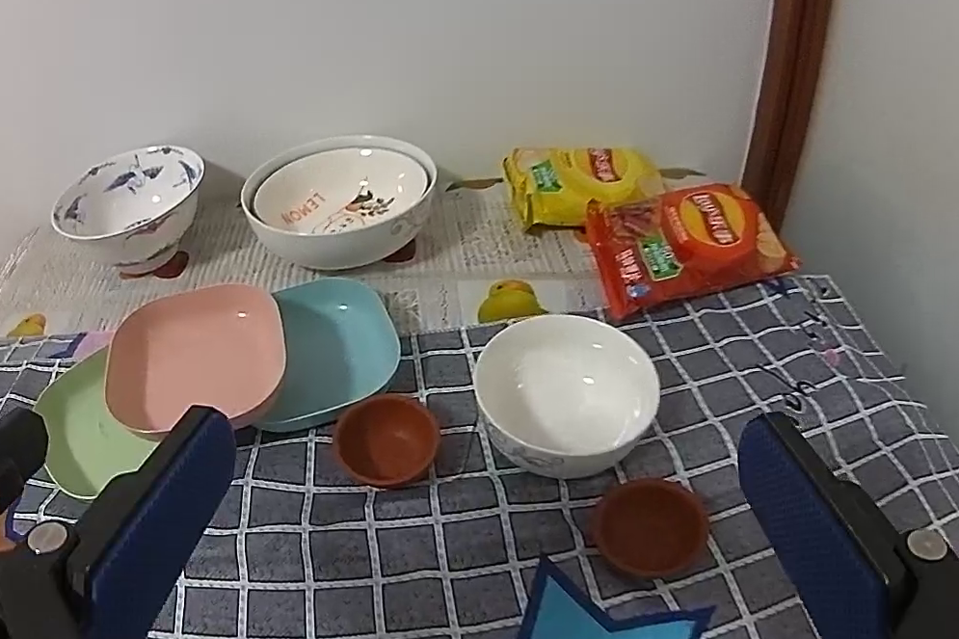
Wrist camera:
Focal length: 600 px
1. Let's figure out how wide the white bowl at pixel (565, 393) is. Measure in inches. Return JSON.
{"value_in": 4.8}
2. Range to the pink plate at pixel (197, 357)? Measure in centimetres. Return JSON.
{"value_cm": 41.9}
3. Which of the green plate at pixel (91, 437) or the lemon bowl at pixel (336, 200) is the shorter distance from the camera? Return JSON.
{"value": "green plate"}
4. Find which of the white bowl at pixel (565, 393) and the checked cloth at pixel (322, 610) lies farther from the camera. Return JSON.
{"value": "white bowl"}
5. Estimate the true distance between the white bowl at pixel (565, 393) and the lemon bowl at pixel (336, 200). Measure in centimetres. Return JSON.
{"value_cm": 34.8}
